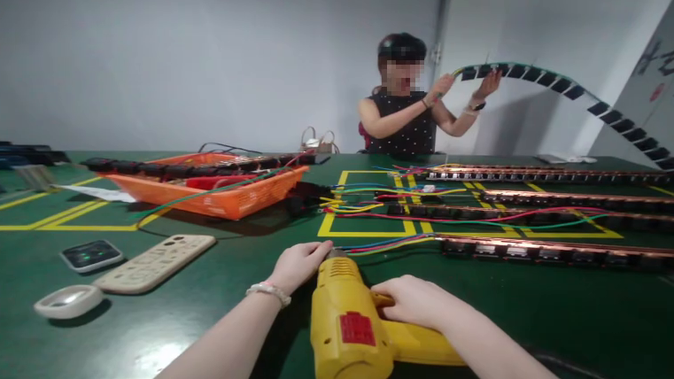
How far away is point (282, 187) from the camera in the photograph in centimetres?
72.3

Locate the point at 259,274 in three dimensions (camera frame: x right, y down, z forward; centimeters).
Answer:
(-11.8, 17.5, 44.0)

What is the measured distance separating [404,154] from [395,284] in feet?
3.693

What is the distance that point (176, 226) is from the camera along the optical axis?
624mm

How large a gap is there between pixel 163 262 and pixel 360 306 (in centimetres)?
34.2

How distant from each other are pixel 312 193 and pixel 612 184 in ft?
3.000

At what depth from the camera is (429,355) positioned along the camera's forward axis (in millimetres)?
232

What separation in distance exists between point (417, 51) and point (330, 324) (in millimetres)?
1336

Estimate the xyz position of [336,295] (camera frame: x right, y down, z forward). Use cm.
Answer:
(-0.2, 15.4, 29.6)

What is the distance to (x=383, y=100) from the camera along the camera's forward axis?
1348mm

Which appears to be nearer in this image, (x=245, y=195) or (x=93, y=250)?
(x=93, y=250)

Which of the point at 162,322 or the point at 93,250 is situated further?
the point at 93,250

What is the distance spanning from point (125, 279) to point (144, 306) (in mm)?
77

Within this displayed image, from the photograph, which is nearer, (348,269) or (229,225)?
(348,269)

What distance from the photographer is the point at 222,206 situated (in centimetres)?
61.8

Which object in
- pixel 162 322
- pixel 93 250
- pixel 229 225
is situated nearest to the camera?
pixel 162 322

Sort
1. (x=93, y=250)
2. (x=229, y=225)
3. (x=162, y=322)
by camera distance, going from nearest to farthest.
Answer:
1. (x=162, y=322)
2. (x=93, y=250)
3. (x=229, y=225)

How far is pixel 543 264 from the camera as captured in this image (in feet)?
1.343

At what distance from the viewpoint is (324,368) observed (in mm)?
213

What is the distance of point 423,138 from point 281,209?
3.085ft

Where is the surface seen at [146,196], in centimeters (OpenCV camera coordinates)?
(-44.4, 2.8, 75.5)

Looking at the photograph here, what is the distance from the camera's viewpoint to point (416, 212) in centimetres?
61.2

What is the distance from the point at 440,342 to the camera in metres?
0.238
